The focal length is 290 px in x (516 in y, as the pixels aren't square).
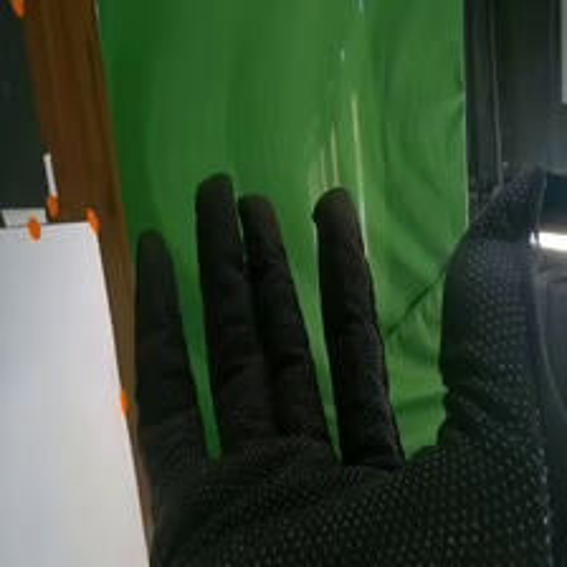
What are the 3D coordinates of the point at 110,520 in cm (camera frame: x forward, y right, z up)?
(32.6, -20.2, -15.4)

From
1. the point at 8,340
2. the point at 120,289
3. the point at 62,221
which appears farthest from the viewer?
the point at 120,289

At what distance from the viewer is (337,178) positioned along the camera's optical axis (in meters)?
0.569

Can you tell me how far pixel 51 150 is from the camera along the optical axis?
11.85 inches

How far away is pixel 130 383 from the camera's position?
0.390 meters

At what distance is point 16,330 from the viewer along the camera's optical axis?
24.2 cm

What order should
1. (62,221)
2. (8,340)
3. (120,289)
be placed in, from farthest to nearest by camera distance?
(120,289) > (62,221) > (8,340)

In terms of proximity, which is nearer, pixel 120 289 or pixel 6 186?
pixel 6 186

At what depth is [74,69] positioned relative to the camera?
34.8 cm

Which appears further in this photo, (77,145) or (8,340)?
(77,145)

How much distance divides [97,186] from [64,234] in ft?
0.248

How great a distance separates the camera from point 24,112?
273 millimetres

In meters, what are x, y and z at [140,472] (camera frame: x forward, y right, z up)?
(0.391, -0.201, -0.148)

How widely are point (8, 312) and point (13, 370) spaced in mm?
28

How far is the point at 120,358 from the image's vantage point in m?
0.374

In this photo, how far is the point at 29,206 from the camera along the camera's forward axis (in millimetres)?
267

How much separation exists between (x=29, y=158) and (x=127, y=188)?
0.572 feet

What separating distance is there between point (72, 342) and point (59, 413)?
0.144ft

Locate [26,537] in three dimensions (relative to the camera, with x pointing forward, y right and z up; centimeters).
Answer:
(23.3, -21.3, -11.8)

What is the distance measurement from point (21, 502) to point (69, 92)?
25.3cm

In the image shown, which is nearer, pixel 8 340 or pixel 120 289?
pixel 8 340

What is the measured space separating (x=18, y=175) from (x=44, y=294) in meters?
0.064

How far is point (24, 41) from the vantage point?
0.923ft
